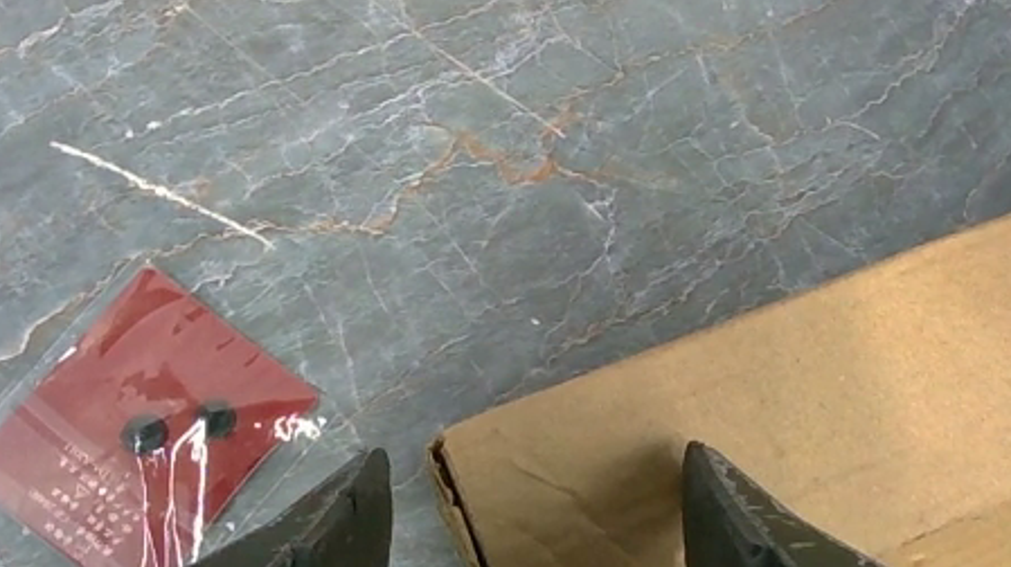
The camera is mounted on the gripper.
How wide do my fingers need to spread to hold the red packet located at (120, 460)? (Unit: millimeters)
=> Looks like 70 millimeters.
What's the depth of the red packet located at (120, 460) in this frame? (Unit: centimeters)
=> It's roughly 22.5 centimeters from the lens.
